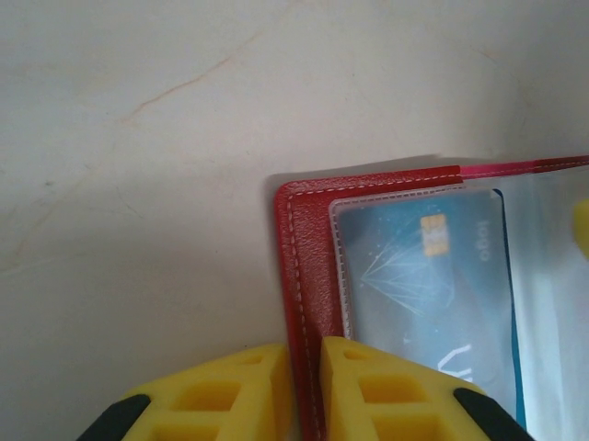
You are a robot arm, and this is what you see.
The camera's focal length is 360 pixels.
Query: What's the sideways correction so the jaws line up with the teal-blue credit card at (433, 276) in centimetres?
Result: With respect to the gripper tips, the lateral displacement of the teal-blue credit card at (433, 276) is 3.8cm to the right.
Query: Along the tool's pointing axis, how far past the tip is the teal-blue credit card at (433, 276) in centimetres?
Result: The forward offset of the teal-blue credit card at (433, 276) from the gripper's fingertips along the gripper's axis is 1.7cm.
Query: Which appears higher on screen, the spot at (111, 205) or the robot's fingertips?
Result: The spot at (111, 205) is higher in the picture.
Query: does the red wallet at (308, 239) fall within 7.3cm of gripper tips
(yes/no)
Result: Yes.
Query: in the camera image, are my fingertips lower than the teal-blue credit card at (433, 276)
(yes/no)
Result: Yes.
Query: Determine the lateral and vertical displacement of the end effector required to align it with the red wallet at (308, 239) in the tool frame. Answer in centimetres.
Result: The alignment correction needed for the red wallet at (308, 239) in gripper coordinates is 0.2cm to the right and 2.8cm up.
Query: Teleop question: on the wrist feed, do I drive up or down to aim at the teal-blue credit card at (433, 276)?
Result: In the camera picture, the jaws need to travel toward the teal-blue credit card at (433, 276) by going up.
